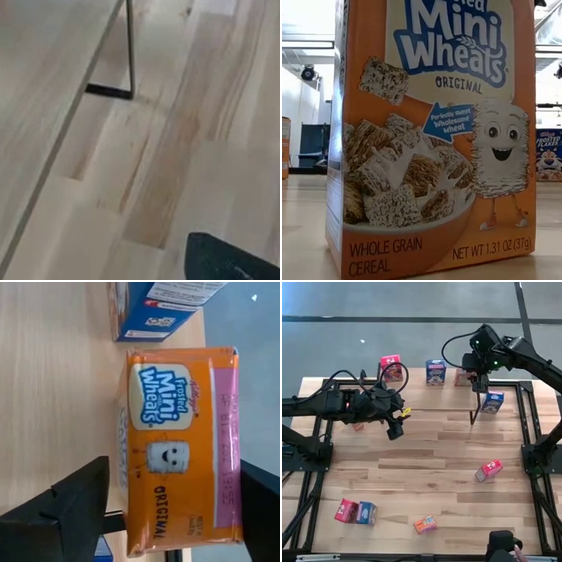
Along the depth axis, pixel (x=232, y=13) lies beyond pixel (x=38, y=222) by 0.140 m.
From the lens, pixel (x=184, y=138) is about 0.473 m away.
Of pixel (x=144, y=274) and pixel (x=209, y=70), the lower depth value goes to pixel (x=144, y=274).
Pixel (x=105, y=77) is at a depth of 0.517 m.
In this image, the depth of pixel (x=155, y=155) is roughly 0.462 m.
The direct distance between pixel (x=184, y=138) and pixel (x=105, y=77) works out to 0.113 m.
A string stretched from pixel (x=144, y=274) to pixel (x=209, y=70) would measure 0.231 m.
